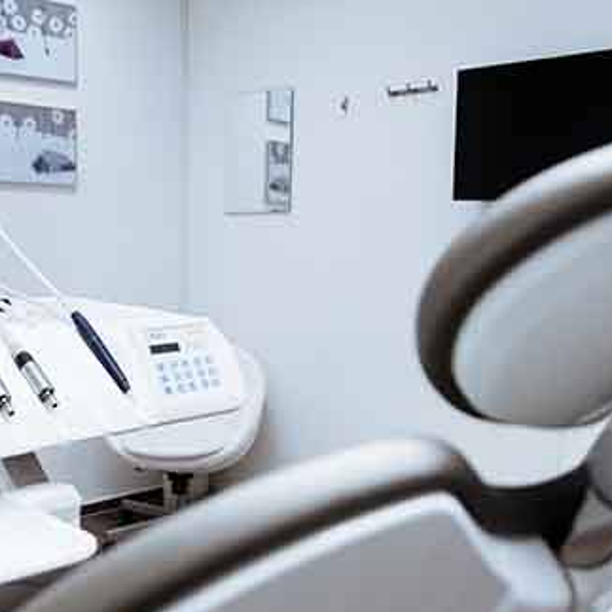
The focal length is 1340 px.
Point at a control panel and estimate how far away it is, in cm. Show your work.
Pixel: (192, 370)
Edges: (150, 326), (230, 410)
Span in pixels = √((230 − 150)² + (410 − 326)²) = 116 px
True span ≈ 18.3 cm
Distance from the camera = focal length × true span / span in pixels = 1340 × 18.3 / 116 = 211.4 cm
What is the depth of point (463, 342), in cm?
113.9
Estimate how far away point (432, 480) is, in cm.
112.0
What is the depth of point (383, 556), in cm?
112.4
